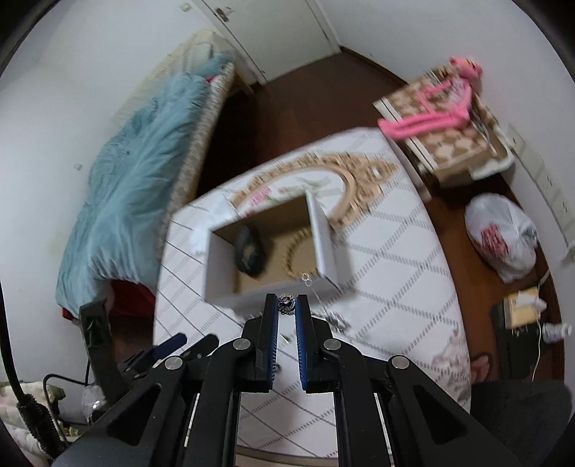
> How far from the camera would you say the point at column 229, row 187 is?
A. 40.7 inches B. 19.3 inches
B
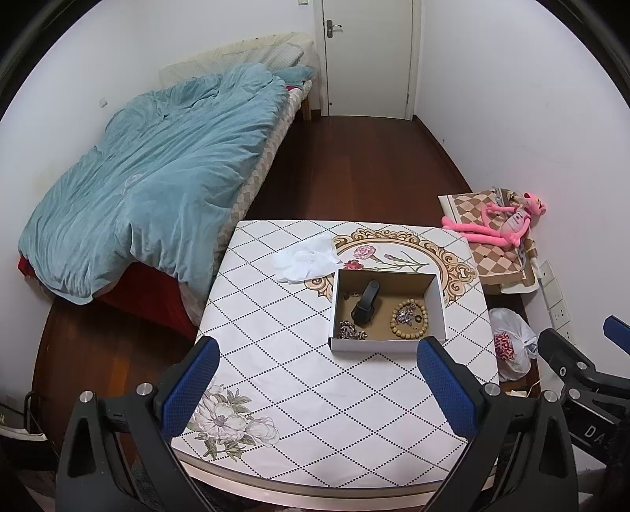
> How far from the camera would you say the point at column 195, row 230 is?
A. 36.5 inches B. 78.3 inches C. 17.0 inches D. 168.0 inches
C
